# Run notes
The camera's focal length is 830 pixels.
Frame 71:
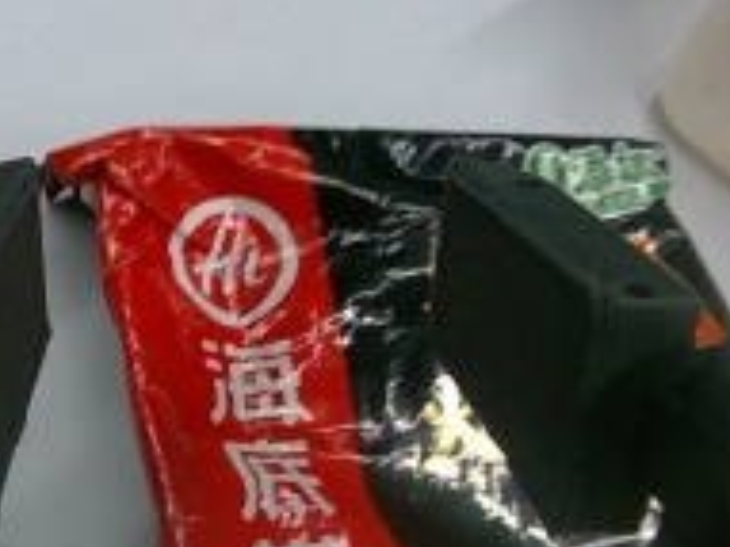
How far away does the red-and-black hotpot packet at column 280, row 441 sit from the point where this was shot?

Relative to the camera, the red-and-black hotpot packet at column 280, row 441 sits at a depth of 14.6cm.

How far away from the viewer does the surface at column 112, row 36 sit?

The range from the camera to the surface at column 112, row 36 is 22.3cm.

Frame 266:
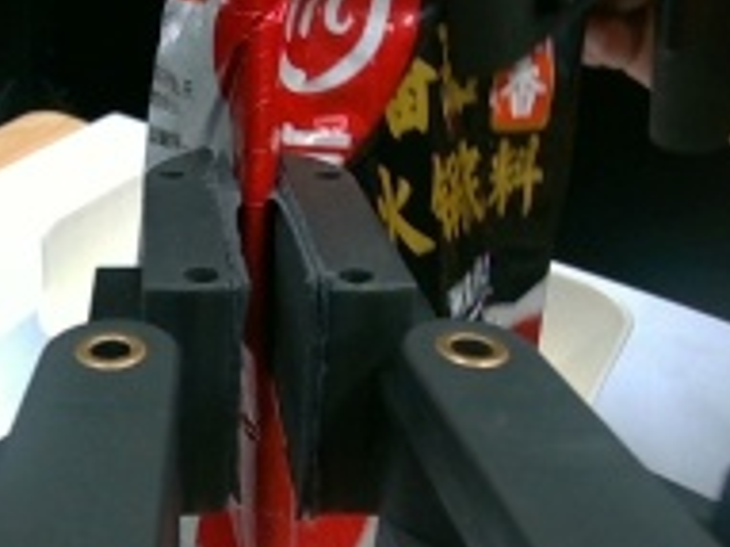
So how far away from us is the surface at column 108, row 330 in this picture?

Along the camera's viewing axis, the surface at column 108, row 330 is 7.6cm out.

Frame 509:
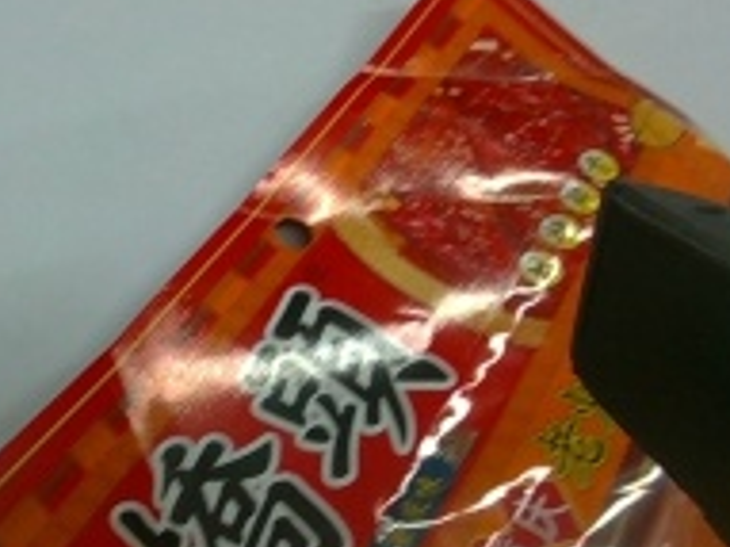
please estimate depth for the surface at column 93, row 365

Measured from the camera, the surface at column 93, row 365 is 13.3cm away.

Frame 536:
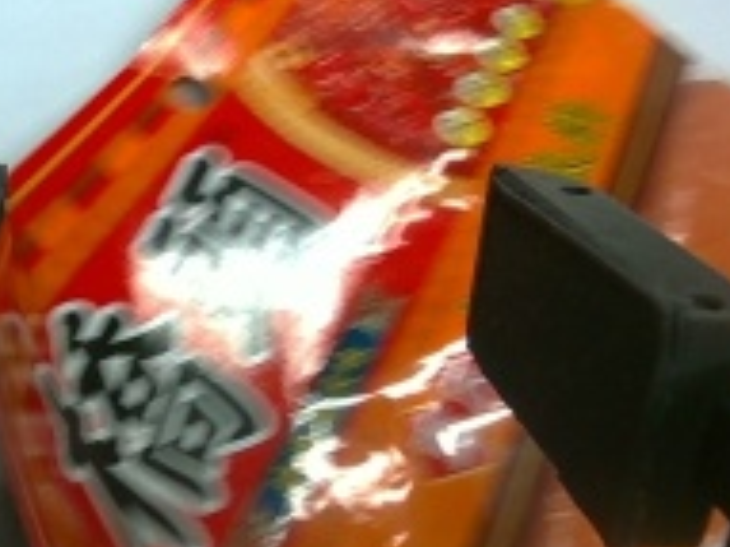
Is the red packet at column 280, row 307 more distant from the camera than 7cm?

Yes.

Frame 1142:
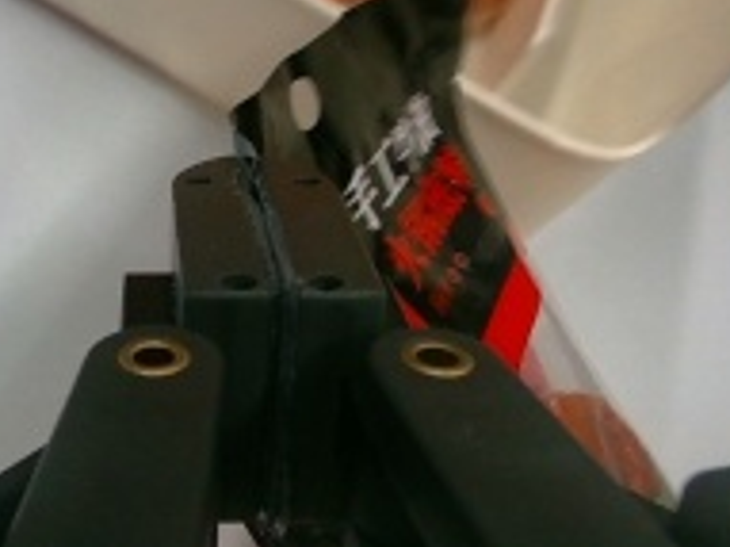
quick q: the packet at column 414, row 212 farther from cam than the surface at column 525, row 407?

Yes.

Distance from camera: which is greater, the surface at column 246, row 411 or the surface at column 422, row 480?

Given the surface at column 246, row 411 and the surface at column 422, row 480, the farther one from the lens is the surface at column 246, row 411.

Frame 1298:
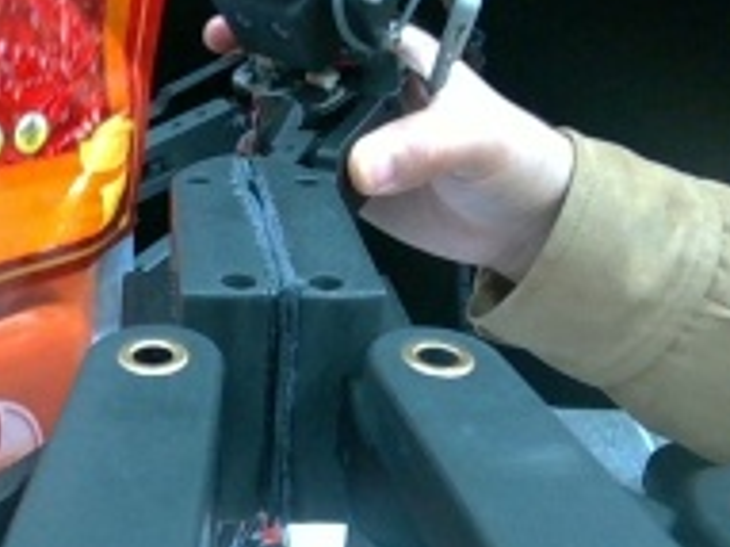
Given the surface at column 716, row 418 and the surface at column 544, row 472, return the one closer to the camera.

Measured from the camera, the closer of the surface at column 716, row 418 and the surface at column 544, row 472 is the surface at column 544, row 472.

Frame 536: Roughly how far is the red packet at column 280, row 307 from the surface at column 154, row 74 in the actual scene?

A straight line from the red packet at column 280, row 307 to the surface at column 154, row 74 would be 4.8cm long.

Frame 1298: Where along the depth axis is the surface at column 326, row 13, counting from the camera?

The depth of the surface at column 326, row 13 is 26.9cm.

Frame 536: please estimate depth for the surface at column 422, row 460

The surface at column 422, row 460 sits 11.9cm from the camera.

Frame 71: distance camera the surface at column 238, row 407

In camera coordinates, the surface at column 238, row 407 has a depth of 14.7cm.

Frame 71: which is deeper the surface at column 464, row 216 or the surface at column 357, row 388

Between the surface at column 464, row 216 and the surface at column 357, row 388, the one lying at greater depth is the surface at column 357, row 388.

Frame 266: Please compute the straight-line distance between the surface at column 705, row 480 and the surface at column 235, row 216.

Measured point to point, the surface at column 705, row 480 and the surface at column 235, row 216 are 40.5cm apart.

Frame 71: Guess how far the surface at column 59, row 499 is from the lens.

Relative to the camera, the surface at column 59, row 499 sits at a depth of 15.2cm.

